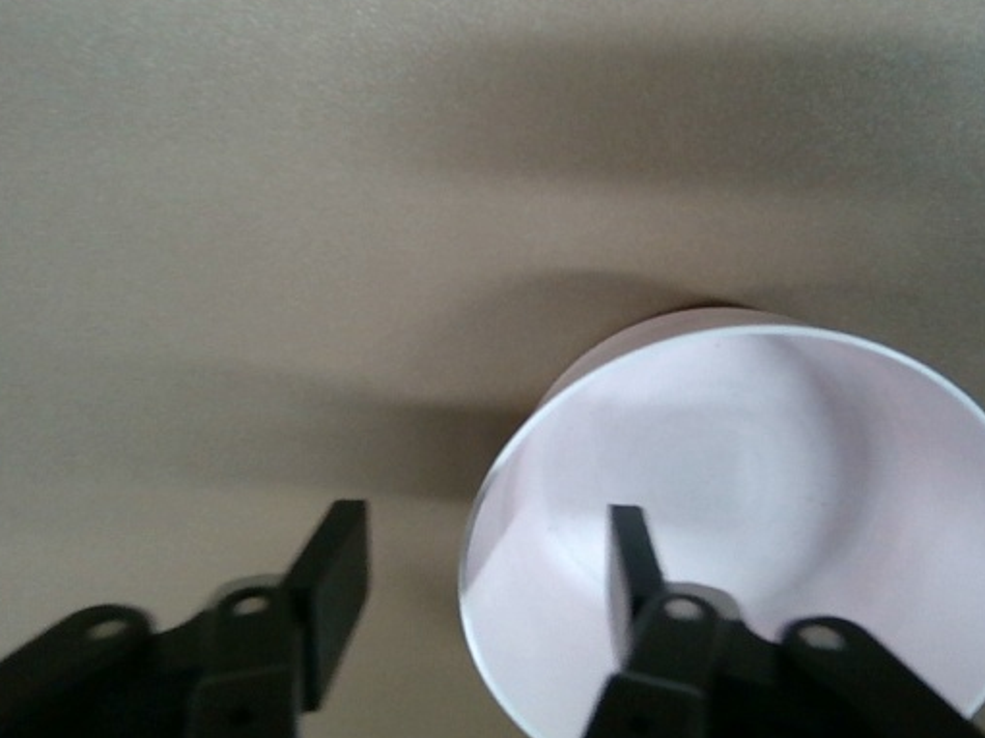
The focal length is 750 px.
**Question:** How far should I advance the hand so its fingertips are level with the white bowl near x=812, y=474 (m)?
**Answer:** 0.023

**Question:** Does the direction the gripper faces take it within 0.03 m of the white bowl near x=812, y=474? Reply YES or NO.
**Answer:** NO

